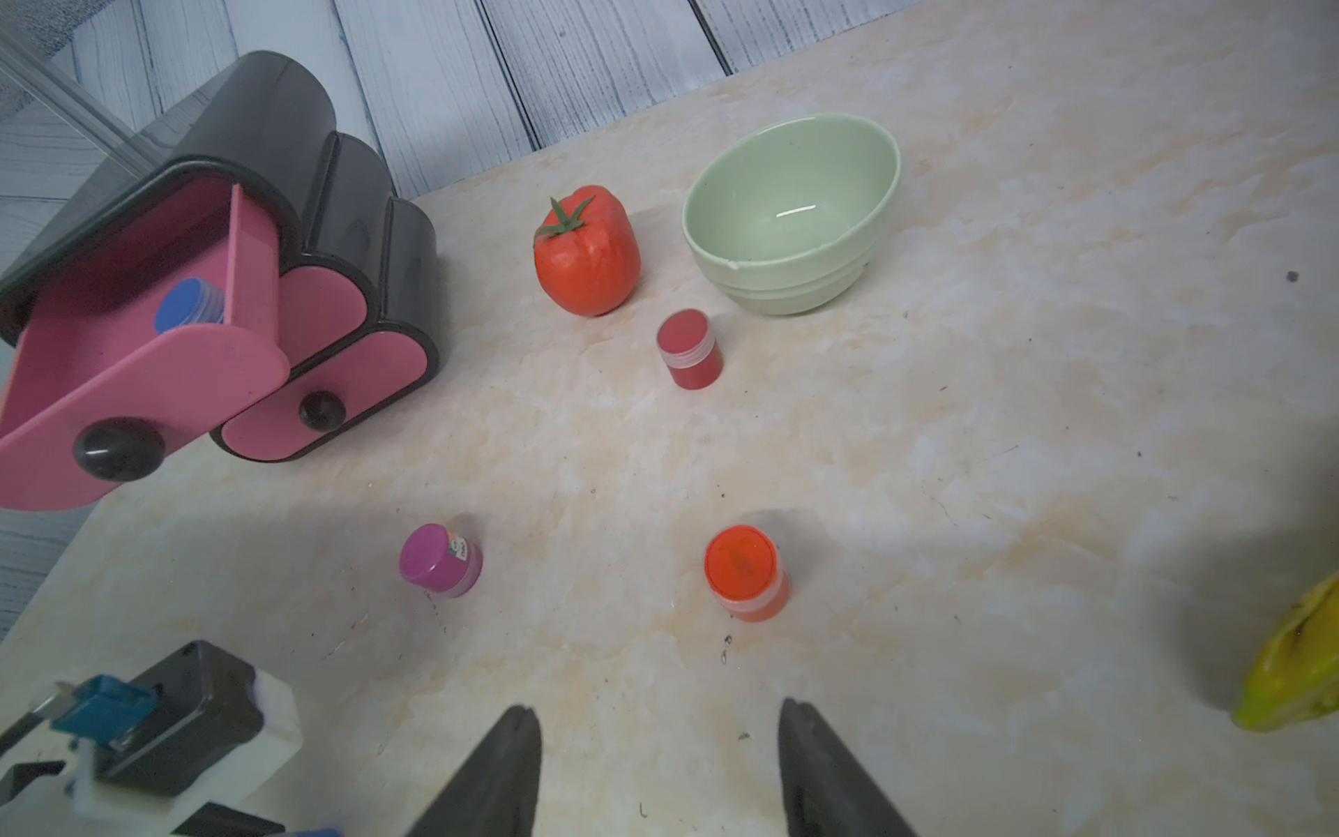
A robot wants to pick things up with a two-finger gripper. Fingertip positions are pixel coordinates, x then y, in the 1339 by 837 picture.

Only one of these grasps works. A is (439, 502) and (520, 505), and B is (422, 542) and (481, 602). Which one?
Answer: B

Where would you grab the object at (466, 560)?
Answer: [[429, 613], [476, 521]]

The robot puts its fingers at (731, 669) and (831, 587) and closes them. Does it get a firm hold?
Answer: No

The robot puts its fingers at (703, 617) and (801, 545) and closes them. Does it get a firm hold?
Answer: Yes

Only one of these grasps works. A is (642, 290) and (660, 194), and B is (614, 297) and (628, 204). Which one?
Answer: B

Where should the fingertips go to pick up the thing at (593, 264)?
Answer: [[531, 292], [642, 218]]

